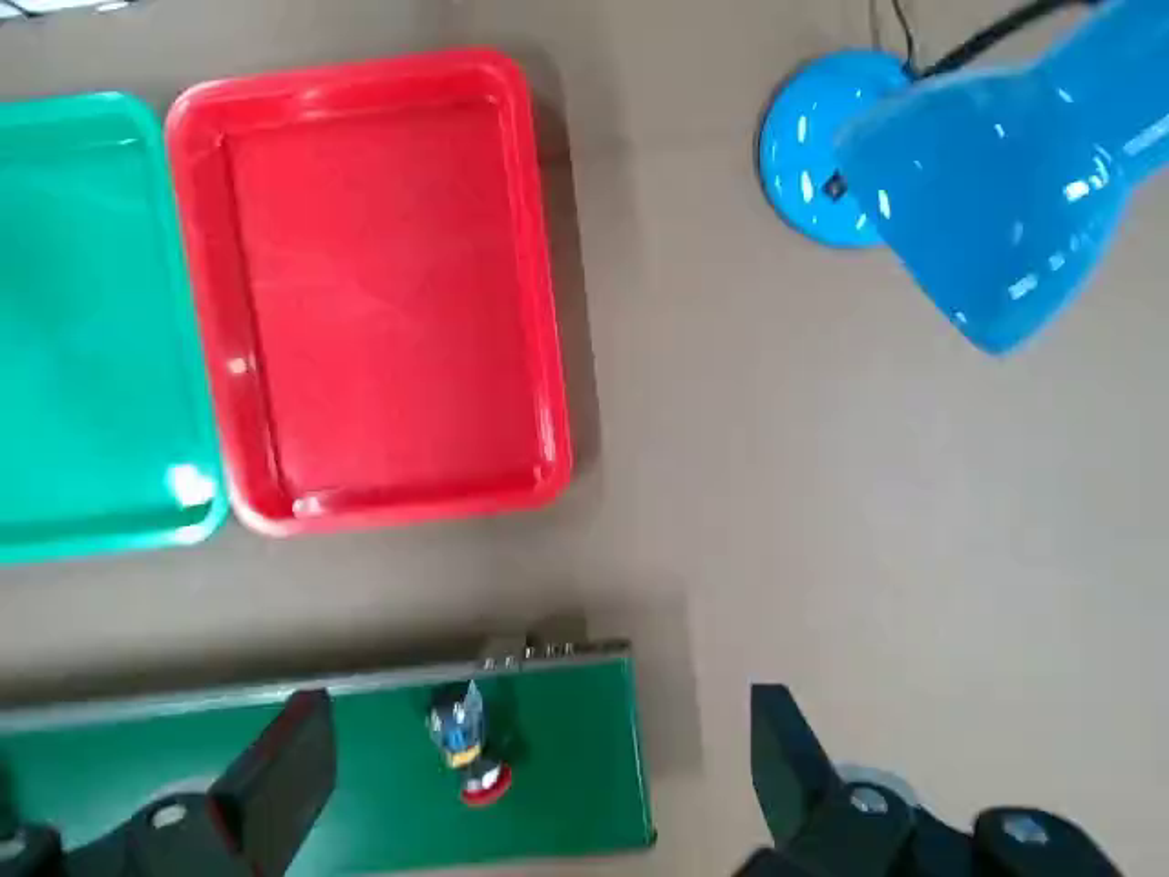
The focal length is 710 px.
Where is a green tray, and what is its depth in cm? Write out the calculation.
Position in the image: (106, 439)
Endpoints: (77, 97), (115, 551)
Apparent span = sqrt((115 - 77)^2 + (551 - 97)^2) = 456 px
Real span ≈ 33.2 cm
Distance from the camera = focal length * real span / apparent span = 710 * 33.2 / 456 = 51.7 cm
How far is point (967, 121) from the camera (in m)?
0.235
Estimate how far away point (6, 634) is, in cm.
58.4
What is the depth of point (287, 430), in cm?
55.6
